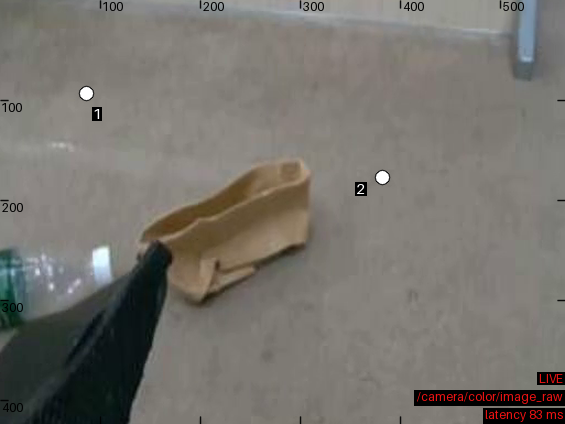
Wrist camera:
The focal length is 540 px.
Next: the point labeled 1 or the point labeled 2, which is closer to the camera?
The point labeled 2.
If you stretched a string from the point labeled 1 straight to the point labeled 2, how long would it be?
50.1 cm or so.
